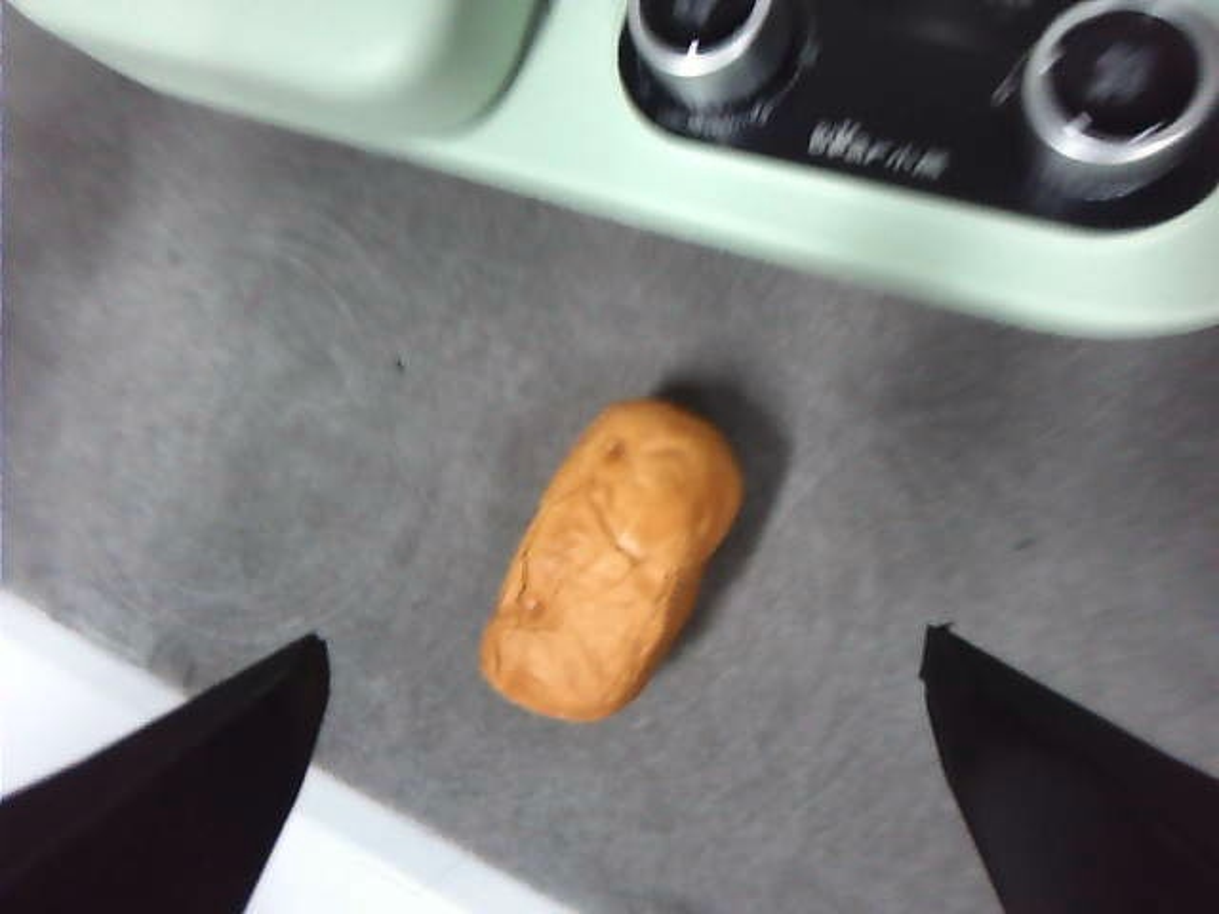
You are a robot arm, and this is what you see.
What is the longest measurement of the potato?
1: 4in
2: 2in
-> 1: 4in
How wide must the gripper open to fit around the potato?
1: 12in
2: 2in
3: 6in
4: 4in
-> 2: 2in
